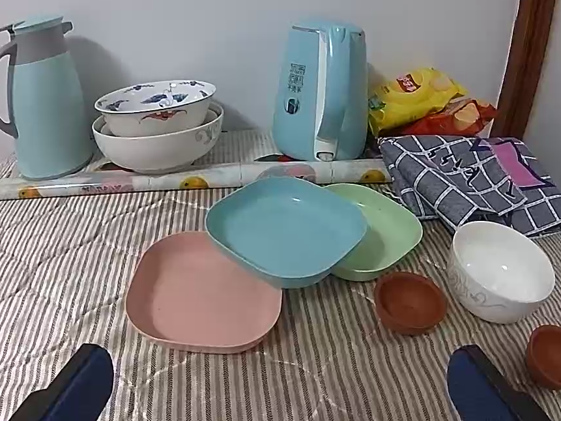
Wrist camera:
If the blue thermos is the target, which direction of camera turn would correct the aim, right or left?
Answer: left
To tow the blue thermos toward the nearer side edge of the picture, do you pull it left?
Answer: yes
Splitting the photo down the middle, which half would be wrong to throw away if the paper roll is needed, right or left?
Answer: left
